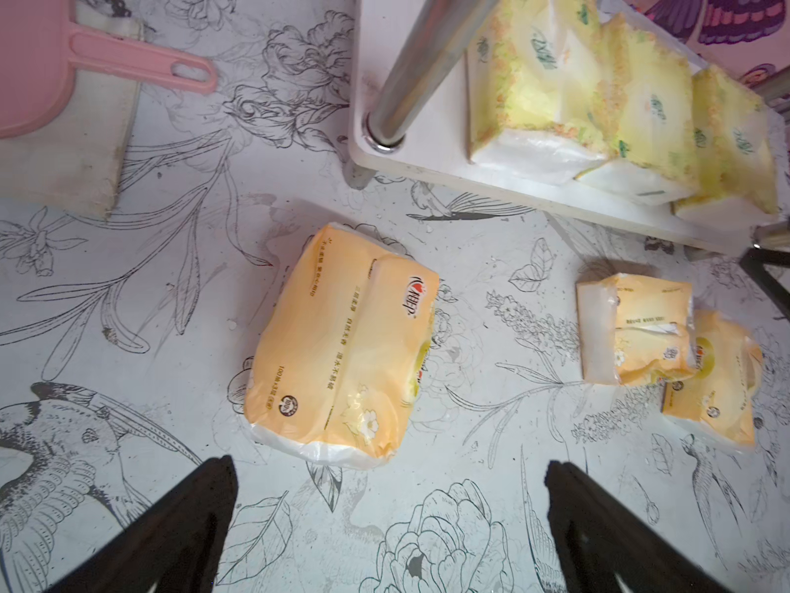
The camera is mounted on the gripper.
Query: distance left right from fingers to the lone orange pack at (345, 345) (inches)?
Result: left 1 in
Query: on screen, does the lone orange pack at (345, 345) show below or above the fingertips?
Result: above
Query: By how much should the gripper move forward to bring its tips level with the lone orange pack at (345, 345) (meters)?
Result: approximately 0.11 m
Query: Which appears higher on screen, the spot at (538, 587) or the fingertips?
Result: the fingertips
